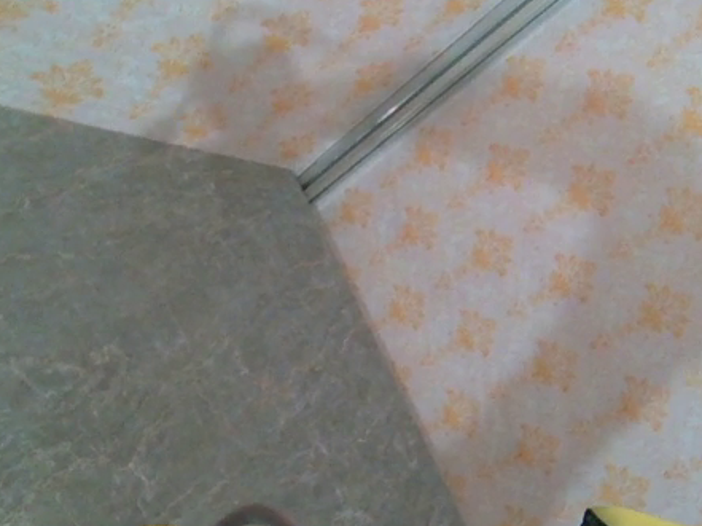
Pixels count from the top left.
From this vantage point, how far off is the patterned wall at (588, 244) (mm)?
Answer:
About 639 mm.
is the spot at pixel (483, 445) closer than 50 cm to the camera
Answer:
no
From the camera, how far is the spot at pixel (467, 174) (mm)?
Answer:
About 716 mm.
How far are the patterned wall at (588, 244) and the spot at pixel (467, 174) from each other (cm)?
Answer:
Around 16 cm, point to point.
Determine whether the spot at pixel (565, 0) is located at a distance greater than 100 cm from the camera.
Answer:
no
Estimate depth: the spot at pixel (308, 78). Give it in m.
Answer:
Depth: 0.65 m.
